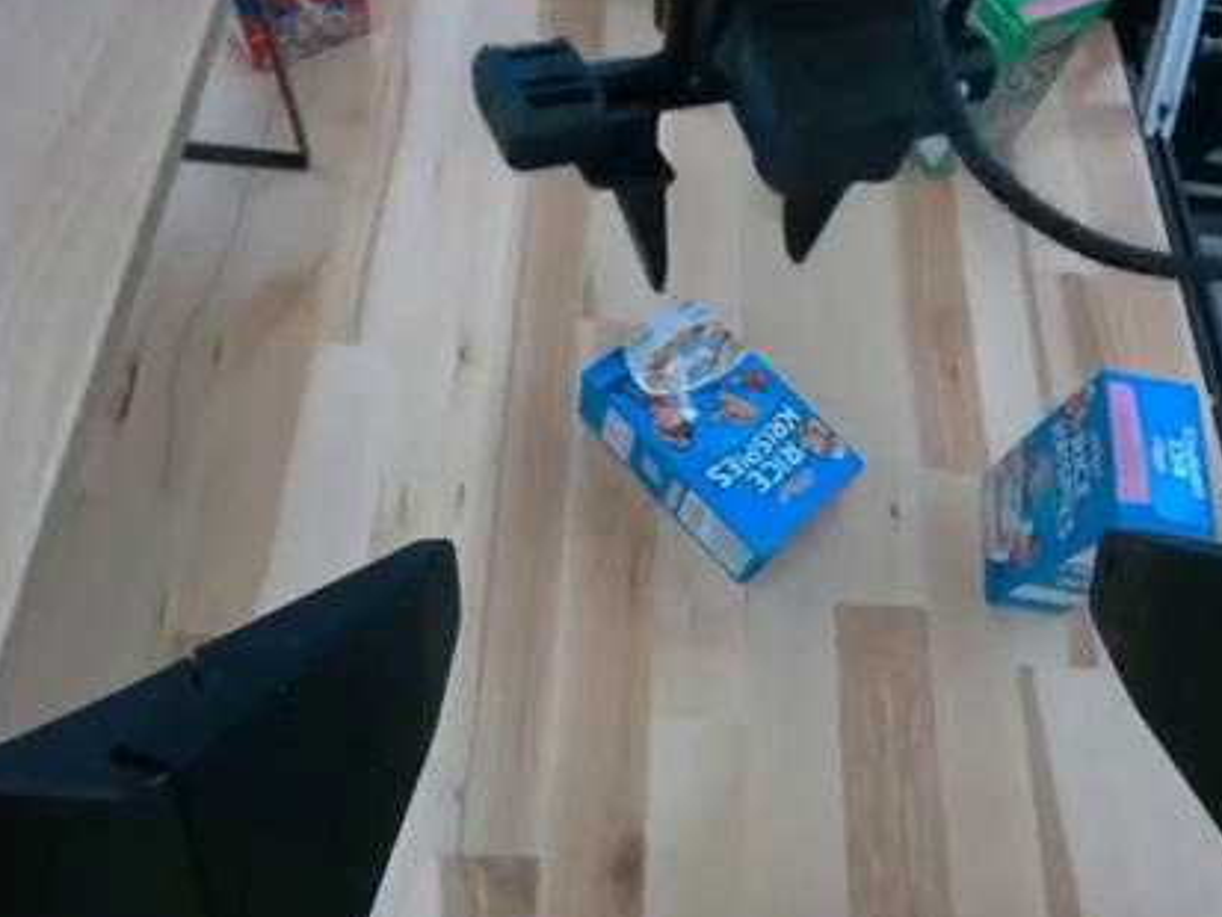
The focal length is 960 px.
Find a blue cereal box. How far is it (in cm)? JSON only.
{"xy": [693, 409], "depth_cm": 45.3}
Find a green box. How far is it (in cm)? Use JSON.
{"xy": [1042, 1], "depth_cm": 50.8}
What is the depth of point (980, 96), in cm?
35.6
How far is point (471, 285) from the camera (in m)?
0.51
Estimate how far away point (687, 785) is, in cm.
41.9
